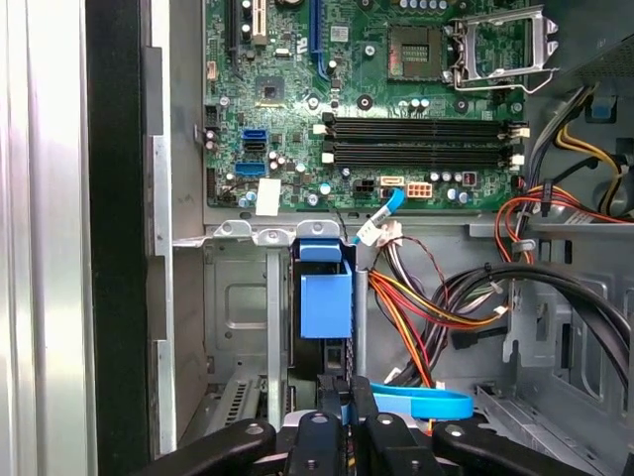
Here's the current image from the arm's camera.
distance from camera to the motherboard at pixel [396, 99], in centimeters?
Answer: Around 30.2 centimetres
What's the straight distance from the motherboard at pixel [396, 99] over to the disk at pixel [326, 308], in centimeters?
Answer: Around 20.5 centimetres
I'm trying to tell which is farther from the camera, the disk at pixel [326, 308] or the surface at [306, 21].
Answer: The surface at [306, 21]
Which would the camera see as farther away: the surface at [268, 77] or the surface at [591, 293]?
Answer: The surface at [268, 77]
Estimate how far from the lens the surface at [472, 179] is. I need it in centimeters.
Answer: Around 30.1 centimetres
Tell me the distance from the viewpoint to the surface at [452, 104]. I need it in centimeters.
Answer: Around 30.4 centimetres
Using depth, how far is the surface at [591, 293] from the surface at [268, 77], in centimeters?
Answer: Around 25.7 centimetres
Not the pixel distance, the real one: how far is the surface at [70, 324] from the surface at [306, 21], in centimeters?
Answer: Around 30.4 centimetres
